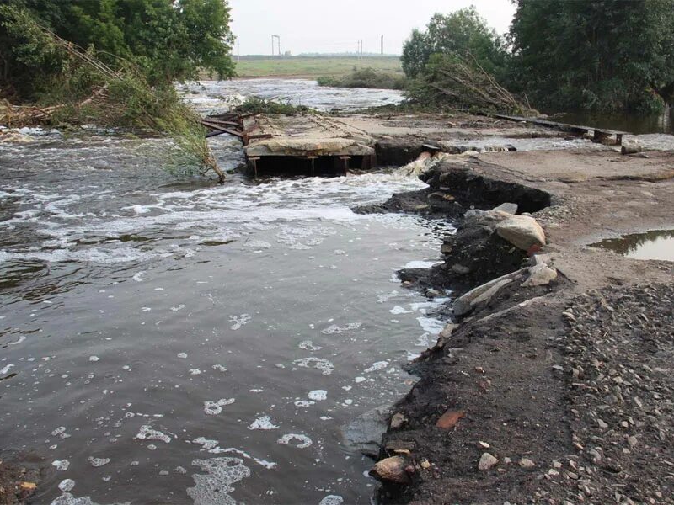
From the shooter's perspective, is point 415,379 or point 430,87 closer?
point 415,379

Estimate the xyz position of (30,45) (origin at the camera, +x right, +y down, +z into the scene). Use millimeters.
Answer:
(-9723, -6597, 19860)

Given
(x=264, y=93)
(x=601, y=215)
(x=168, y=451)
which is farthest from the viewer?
(x=264, y=93)

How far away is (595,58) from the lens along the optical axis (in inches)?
1004

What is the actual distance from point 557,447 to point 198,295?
422cm

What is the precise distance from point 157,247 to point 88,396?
12.4 feet

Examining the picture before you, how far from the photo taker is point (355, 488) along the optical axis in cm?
338

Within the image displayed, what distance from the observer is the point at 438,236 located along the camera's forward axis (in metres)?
8.47

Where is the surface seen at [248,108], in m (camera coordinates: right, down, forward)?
(-3.12, -5.13, 22.05)

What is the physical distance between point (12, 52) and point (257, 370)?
24.4 meters

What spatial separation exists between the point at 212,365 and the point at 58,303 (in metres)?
2.22

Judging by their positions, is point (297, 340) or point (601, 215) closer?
point (297, 340)

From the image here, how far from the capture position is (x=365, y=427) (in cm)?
394

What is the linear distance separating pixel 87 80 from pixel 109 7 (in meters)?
9.97

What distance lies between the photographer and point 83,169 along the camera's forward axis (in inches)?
532

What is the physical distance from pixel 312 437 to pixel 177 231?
5.53m

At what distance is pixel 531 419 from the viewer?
3.20 m

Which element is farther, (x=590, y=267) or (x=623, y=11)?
(x=623, y=11)

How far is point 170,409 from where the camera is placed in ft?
13.9

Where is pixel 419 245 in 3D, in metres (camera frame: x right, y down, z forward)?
(1.08, -0.09, 8.09)

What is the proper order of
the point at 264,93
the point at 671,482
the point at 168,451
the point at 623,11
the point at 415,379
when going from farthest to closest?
the point at 264,93 → the point at 623,11 → the point at 415,379 → the point at 168,451 → the point at 671,482

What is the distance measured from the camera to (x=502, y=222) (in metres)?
6.66

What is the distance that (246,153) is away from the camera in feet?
43.6
